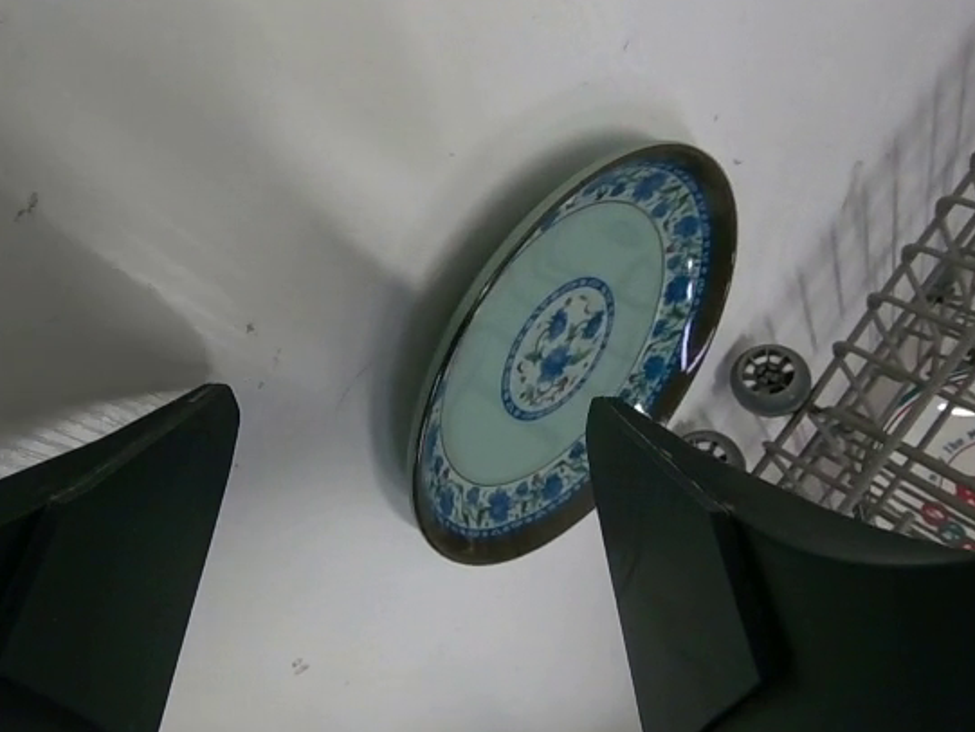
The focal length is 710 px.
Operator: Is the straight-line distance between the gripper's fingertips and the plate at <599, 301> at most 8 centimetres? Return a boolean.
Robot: False
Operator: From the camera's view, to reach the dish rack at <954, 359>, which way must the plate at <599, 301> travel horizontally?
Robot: right
